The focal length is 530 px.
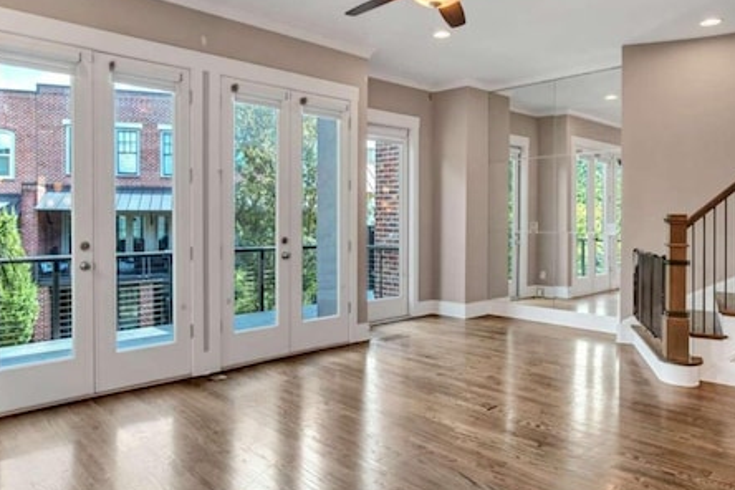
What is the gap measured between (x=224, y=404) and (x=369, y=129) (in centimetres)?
396

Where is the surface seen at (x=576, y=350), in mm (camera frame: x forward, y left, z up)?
(5489, -2125, -1065)

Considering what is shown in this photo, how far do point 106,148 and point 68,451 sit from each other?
2.09m

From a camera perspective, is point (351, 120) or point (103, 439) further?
point (351, 120)

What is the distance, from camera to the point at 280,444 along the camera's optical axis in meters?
3.14

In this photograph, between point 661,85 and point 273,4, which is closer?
point 273,4

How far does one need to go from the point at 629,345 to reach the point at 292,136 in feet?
13.5

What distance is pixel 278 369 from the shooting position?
15.5 feet

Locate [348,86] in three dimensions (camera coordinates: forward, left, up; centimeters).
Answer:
(554, 21, 166)

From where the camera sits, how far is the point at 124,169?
13.2 ft

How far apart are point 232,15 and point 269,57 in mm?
477

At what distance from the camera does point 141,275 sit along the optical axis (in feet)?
13.6

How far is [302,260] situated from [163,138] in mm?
1738

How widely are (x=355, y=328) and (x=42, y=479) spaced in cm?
343

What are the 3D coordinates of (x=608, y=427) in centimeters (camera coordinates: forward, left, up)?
(343, -152, -116)

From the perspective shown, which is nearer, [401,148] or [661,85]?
[661,85]

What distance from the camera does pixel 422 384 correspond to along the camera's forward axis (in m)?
4.30

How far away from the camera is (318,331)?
17.7ft

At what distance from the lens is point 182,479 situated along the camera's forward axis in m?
2.70

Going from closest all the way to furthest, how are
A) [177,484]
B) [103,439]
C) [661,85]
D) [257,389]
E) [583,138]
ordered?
1. [177,484]
2. [103,439]
3. [257,389]
4. [661,85]
5. [583,138]

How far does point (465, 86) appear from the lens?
7013mm

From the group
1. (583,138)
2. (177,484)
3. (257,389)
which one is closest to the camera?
(177,484)

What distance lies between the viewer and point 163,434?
10.7 feet
